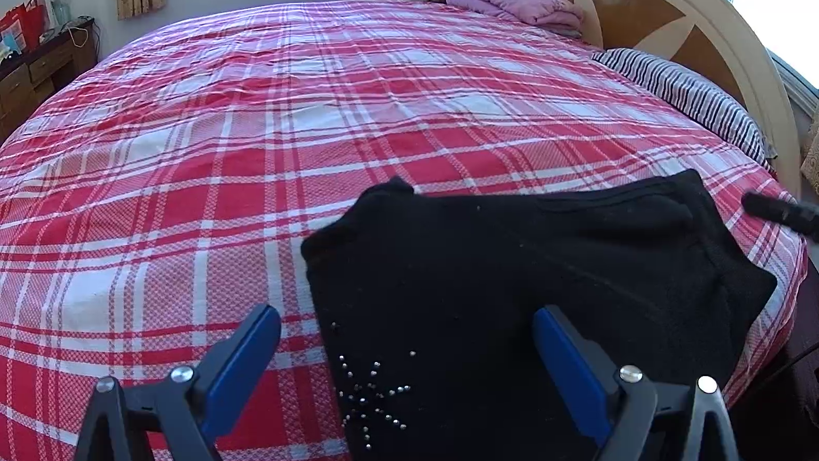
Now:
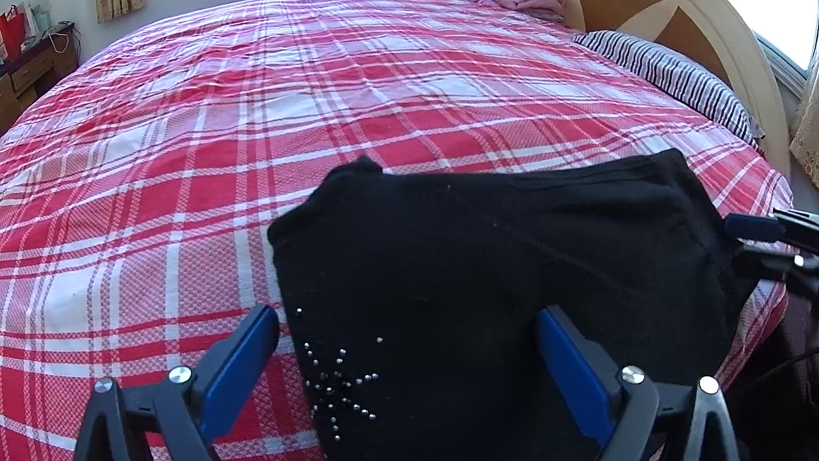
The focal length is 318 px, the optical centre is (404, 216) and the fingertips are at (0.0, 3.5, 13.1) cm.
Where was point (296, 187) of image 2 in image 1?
[326, 200]
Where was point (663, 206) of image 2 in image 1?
[680, 227]
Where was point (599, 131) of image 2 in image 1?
[617, 152]
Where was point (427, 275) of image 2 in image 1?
[461, 295]
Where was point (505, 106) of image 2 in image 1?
[527, 126]
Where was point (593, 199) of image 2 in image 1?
[615, 221]
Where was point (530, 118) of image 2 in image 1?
[552, 139]
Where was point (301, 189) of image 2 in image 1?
[331, 203]
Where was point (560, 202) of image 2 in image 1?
[585, 224]
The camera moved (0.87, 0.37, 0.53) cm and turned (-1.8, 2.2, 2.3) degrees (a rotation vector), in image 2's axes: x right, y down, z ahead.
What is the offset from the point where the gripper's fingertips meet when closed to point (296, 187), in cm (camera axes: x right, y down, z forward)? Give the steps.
Match in image 1: (326, 200)
Lens distortion: too large to triangulate
Depth by eye ≈ 17.9 cm
Right of the camera ≈ -6.4 cm
Down from the camera ≈ -1.7 cm
From the fingertips = (right, down, depth) − fingertips = (-6.4, -1.7, 17.9) − (0.0, 3.5, 13.1) = (-6.4, -5.2, 4.8) cm
Would closing now pinch that exact spot? no
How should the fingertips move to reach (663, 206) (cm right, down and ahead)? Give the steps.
Match in image 1: (680, 227)
Lens distortion: too large to triangulate
Depth by eye ≈ 14.8 cm
Right of the camera ≈ 16.1 cm
Down from the camera ≈ -0.6 cm
From the fingertips = (right, down, depth) − fingertips = (16.1, -0.6, 14.8) − (0.0, 3.5, 13.1) = (16.1, -4.1, 1.7) cm
Would closing now pinch that exact spot? no
